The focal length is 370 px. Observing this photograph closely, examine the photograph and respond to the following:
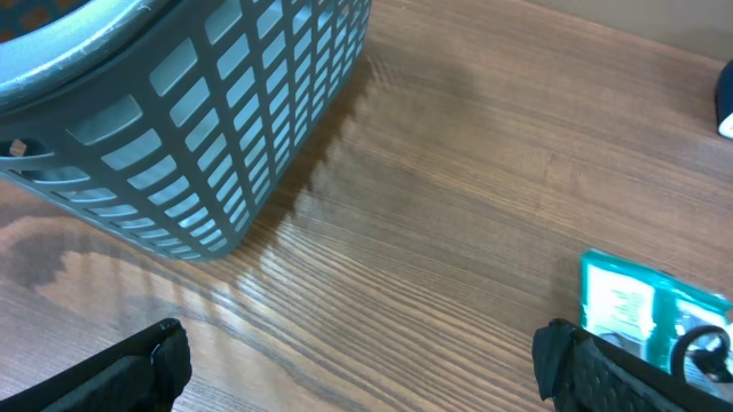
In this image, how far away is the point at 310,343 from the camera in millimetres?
336

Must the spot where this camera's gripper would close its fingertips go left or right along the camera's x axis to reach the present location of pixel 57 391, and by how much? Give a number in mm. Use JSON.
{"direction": "left", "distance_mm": 49}

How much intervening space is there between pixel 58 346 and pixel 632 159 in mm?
636

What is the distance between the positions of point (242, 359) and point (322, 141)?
9.62 inches

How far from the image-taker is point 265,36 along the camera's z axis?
0.708ft

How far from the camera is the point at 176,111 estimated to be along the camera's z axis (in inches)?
6.86

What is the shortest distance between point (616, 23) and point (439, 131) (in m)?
0.364

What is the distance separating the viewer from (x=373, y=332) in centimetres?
34.4

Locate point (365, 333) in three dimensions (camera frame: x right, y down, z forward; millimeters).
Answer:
(-2, 117, 343)

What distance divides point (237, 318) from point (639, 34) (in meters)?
0.682

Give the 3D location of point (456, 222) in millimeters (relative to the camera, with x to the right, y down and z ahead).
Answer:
(95, 17, 399)

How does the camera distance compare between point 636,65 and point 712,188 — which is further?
point 636,65

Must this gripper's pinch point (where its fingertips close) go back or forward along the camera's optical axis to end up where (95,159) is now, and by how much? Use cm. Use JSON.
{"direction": "forward", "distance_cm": 6.2}

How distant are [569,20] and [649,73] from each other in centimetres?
14.0

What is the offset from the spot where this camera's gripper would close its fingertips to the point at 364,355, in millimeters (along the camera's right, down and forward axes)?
(-2, 100, 239)

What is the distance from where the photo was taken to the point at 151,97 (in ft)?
0.510

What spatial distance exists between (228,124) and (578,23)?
578 millimetres

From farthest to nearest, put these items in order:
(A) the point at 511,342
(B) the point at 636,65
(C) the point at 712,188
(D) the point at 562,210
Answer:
1. (B) the point at 636,65
2. (C) the point at 712,188
3. (D) the point at 562,210
4. (A) the point at 511,342

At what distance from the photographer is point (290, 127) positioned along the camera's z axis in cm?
32.7

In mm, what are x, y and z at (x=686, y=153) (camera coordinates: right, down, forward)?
(401, -67, 461)

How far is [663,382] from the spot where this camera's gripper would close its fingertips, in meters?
0.061

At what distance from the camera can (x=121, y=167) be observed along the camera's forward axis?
169 mm

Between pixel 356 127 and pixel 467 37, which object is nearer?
pixel 356 127

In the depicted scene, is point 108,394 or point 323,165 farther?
point 323,165

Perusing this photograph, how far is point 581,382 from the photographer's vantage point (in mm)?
81

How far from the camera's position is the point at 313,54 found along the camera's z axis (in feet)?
0.965

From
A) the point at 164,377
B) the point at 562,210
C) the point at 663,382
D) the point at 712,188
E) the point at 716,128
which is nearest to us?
the point at 663,382
